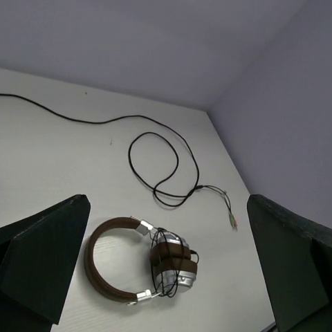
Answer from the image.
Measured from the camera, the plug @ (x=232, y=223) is 73.8 centimetres away.
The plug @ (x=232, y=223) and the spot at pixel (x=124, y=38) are 55.2 centimetres apart.
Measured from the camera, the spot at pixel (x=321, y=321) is 7.5 centimetres away.
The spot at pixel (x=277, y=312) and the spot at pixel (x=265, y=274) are 1.8 centimetres apart.
